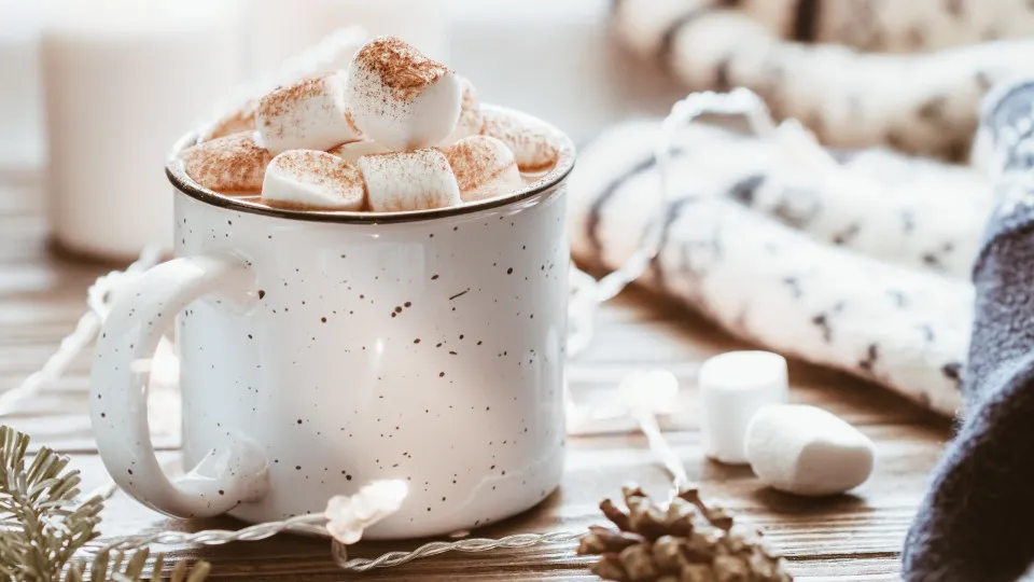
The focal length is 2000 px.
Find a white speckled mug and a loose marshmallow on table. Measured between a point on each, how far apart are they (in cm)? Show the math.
White speckled mug: at (349, 358), depth ≈ 43.6 cm
Loose marshmallow on table: at (807, 451), depth ≈ 46.8 cm
Gap across the image ≈ 10.7 cm
Depth gap = 46.8 - 43.6 = 3.2 cm
Straight-line distance = √(gap across the image² + depth gap²) = √(10.7² + 3.2²) = 11.2 cm
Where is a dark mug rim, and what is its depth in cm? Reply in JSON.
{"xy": [372, 218], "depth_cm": 42.5}
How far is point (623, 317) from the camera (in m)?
0.606
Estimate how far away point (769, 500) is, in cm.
47.7
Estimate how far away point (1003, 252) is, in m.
0.489
